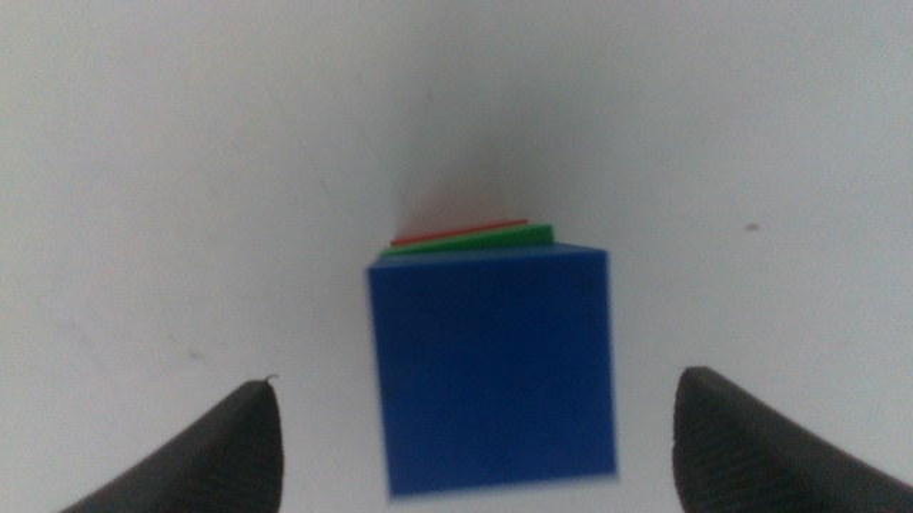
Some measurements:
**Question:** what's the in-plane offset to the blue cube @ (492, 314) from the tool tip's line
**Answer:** That's 0.5 centimetres to the right and 0.5 centimetres up.

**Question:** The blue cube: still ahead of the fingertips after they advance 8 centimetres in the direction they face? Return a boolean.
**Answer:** false

